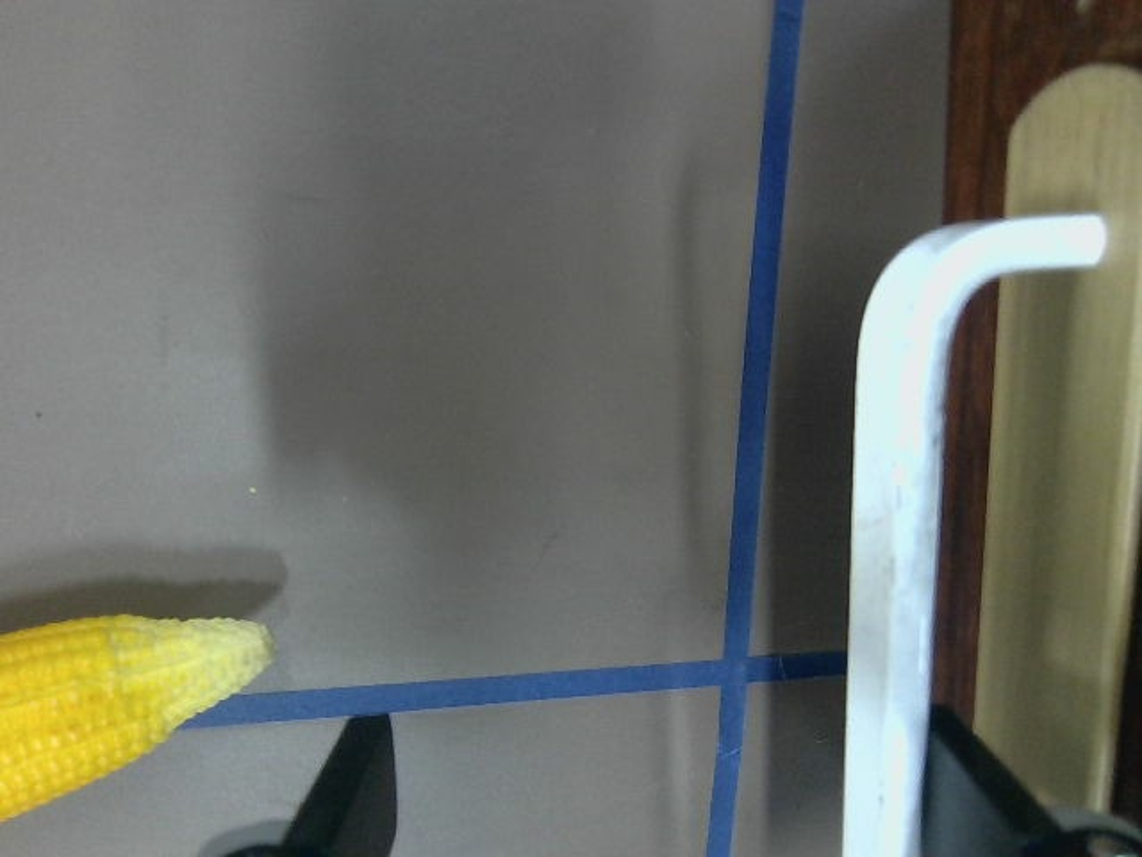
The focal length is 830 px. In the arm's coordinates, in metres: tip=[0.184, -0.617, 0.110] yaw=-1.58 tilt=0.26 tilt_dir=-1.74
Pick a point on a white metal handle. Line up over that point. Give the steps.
White metal handle: at (921, 293)
Spot straight below the gripper: (525, 555)
Gap right in the image: about 0.046 m
Gap up in the image: about 0.081 m
Image right, in the arm's axes = (cos(yaw), sin(yaw)) = (cos(-1.58), sin(-1.58)) = (-0.009, -1.000)
Image up, in the arm's axes = (-sin(yaw), cos(yaw)) = (1.000, -0.009)
Move = gap right * image right + gap up * image up = 0.046 * (-0.009, -1.000) + 0.081 * (1.000, -0.009) = (0.081, -0.047) m
Target = tip + move = (0.184, -0.617) + (0.081, -0.047) = (0.265, -0.664) m
Distance to move = sqrt(0.081^2 + (-0.047)^2) = 0.094 m
Lined up before moving (within 0.02 m)? 0.094 >= 0.02, so no
